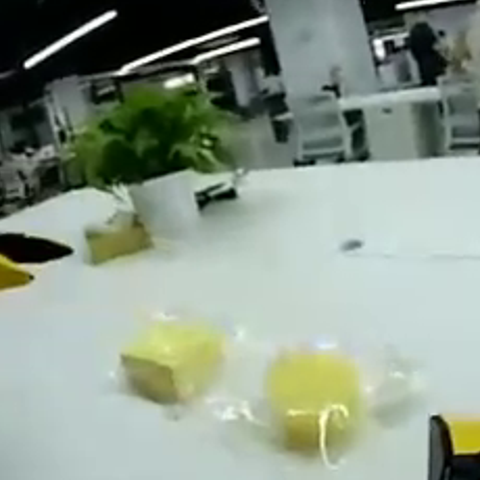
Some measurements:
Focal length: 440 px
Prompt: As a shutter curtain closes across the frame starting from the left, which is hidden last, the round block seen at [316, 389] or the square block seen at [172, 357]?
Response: The round block

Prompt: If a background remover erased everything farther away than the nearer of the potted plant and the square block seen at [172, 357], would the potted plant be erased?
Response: Yes

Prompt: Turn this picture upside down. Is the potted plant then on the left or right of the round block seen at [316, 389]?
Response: Right

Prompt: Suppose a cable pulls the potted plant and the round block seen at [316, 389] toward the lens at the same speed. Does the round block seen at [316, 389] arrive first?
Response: Yes

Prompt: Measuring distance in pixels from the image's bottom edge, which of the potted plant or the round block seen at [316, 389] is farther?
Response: The potted plant

